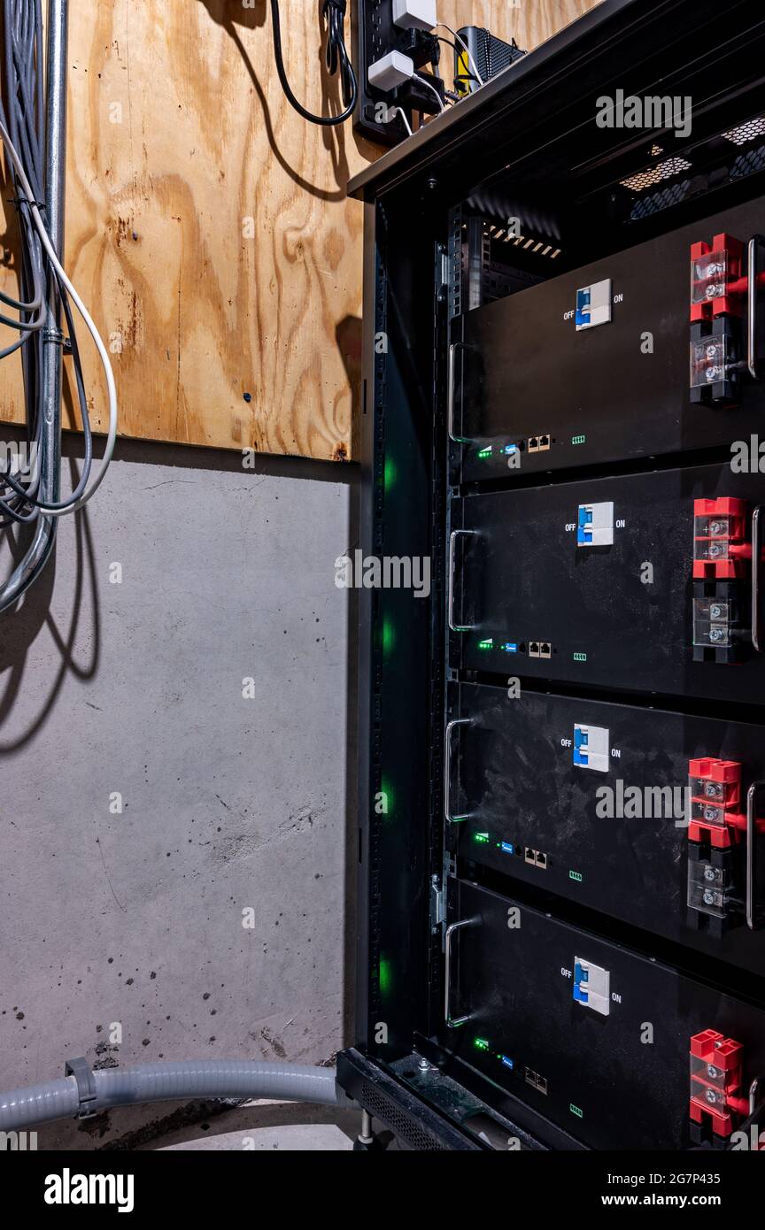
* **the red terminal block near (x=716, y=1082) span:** 2.8 inches
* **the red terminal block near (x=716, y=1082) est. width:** 1.3 inches
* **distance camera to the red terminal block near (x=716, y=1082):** 24.9 inches
